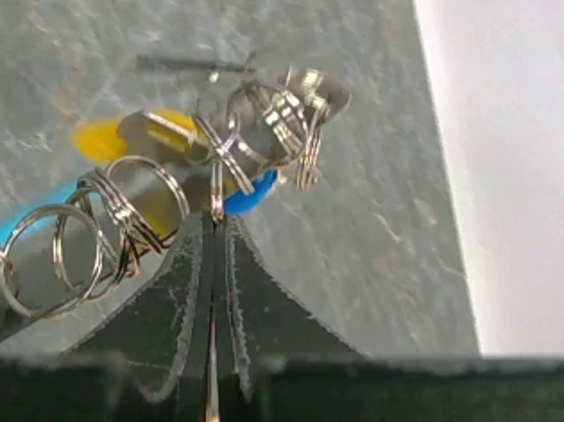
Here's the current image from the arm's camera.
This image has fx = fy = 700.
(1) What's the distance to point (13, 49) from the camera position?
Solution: 332 millimeters
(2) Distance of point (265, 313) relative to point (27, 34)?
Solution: 293 millimeters
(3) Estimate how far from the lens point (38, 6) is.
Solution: 344 millimeters
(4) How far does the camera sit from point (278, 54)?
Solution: 491 millimeters
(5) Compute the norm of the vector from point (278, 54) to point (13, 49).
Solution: 208 millimeters
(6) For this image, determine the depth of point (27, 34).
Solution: 339 millimeters
